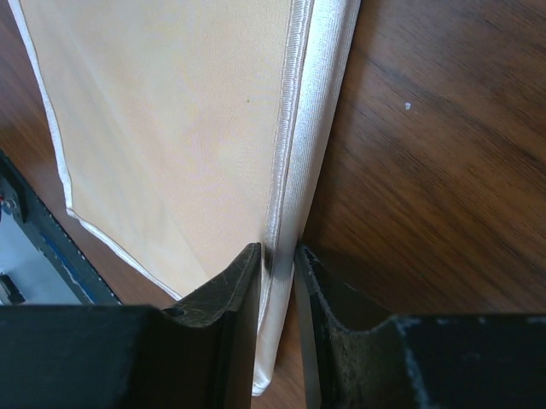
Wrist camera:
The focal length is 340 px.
I'd like the distance from the camera to the point at x=284, y=95. Answer in a sentence.

The camera's distance to the point at x=284, y=95 comes out to 0.119 m.

Of the point at x=514, y=20 and the point at x=176, y=43, which one is farther from the camera? Answer in a sentence.

In terms of distance to the camera, between the point at x=176, y=43 and the point at x=514, y=20 the larger belongs to the point at x=176, y=43.

Does the camera see the point at x=438, y=25 at a greater distance than the point at x=357, y=221? Yes or no?

no

What is the depth value of the point at x=95, y=183? Answer in a sentence.

The camera sees the point at x=95, y=183 at a depth of 0.261 m.

Does the gap between the lens and the point at x=114, y=170 exceed 0.1 m? Yes or no?

yes

Estimate how far the point at x=176, y=43 lies from the point at x=114, y=170 in the physical scene. Answer in a sentence.

The real-world distance between the point at x=114, y=170 and the point at x=176, y=43 is approximately 0.121 m.

So how far is the point at x=357, y=221 from the point at x=438, y=25? Answer in a sentence.

The point at x=357, y=221 and the point at x=438, y=25 are 0.068 m apart.

